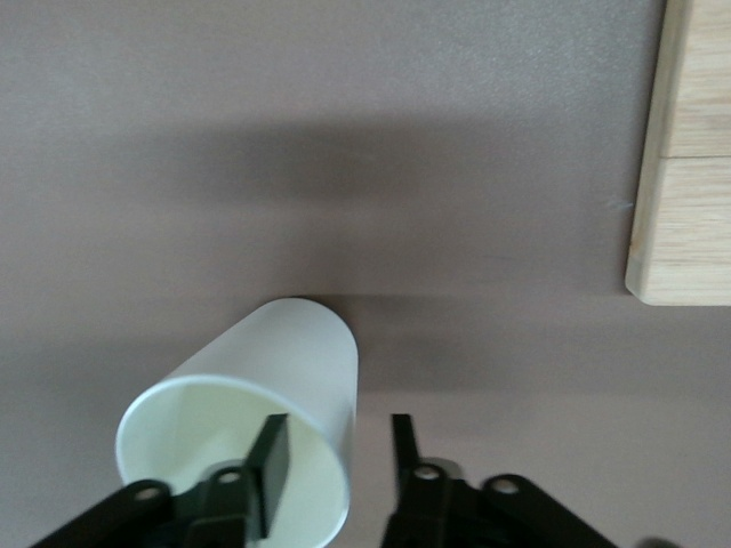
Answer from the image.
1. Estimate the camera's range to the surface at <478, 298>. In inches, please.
8
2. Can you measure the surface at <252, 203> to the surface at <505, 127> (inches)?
4
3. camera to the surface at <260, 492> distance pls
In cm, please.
12
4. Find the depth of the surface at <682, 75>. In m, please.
0.15
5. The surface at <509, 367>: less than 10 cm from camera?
No.
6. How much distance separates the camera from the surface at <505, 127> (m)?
0.17
